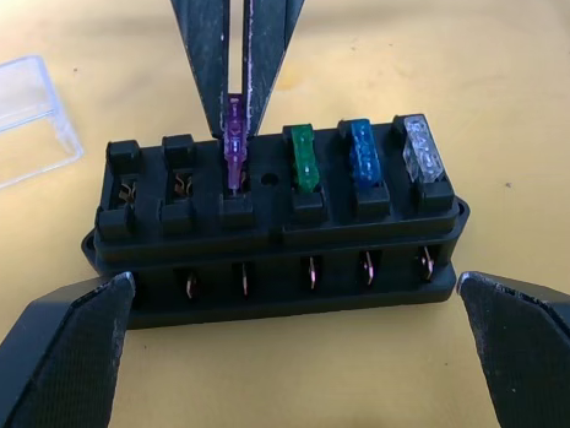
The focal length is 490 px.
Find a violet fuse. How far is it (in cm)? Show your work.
Position in the image: (233, 142)
Edges: (235, 93), (235, 191)
Apparent size = 191 − 93 = 98 px
Actual size ≈ 2.5 cm
Depth = focal length × actual size / apparent size = 490 × 2.5 / 98 = 12.5 cm
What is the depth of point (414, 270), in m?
0.135
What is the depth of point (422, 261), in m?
0.132
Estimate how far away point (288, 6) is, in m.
0.103
